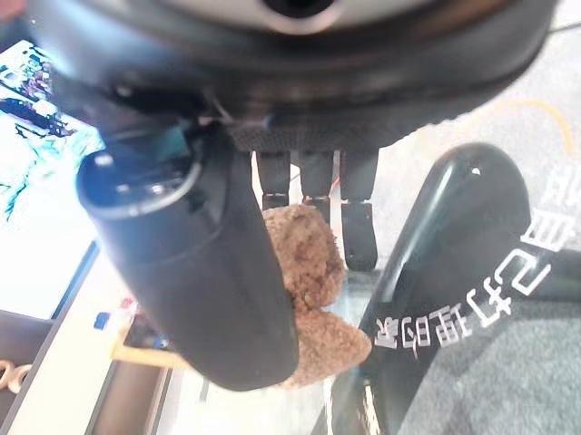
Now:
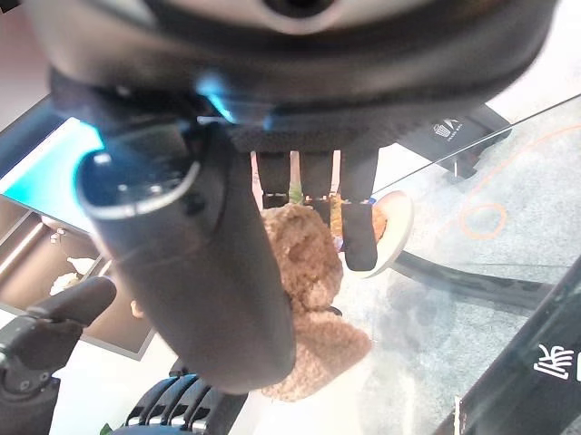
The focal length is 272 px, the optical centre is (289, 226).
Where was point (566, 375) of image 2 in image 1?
[397, 342]
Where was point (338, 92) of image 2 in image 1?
on the gripper
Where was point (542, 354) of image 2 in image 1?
[380, 328]
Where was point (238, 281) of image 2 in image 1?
on the gripper
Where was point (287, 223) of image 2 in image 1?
moved
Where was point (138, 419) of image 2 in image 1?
out of view
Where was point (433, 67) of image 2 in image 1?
on the gripper
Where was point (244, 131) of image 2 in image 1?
on the gripper
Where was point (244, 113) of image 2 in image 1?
on the gripper
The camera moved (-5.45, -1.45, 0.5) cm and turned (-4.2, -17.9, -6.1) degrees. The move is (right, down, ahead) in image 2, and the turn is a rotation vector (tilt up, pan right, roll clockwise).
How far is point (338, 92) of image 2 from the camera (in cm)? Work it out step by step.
Same point in image 1: it moves with the camera, so can't triangulate
Estimated depth: about 5.0 cm
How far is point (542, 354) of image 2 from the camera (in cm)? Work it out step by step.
Same point in image 1: (380, 328)
Lens distortion: small
With the camera's turn undone = (380, 328) rotated by (4.2, 17.9, 6.1) degrees = (472, 336)
Disparity in x = 472 - 542 = -70 px
Pixels from centre = 472 - 289 = 183 px
Depth = (focal length * move right - pixels from centre * move ahead) / disparity = (272 * (-5.45) - 183 * 0.5) / (-70) = (-1482.4 - 91.5) / (-70) = -1573.9 / (-70) = 22.5 cm
